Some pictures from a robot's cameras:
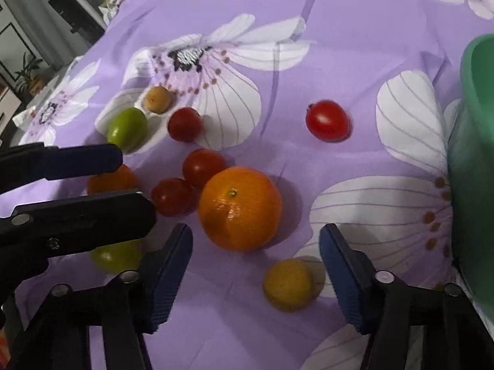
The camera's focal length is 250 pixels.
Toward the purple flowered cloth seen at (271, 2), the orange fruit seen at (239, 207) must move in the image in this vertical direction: up.
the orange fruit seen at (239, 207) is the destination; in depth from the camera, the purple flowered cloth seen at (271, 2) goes closer
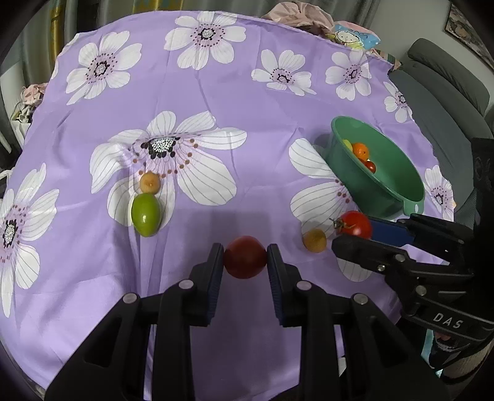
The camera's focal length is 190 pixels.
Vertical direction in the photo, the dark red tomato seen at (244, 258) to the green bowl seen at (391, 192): up.
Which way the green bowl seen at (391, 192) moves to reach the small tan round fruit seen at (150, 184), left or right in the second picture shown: left.
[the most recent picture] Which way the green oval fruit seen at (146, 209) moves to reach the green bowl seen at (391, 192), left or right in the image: right.
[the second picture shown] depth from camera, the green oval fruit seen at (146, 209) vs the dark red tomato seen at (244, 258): farther
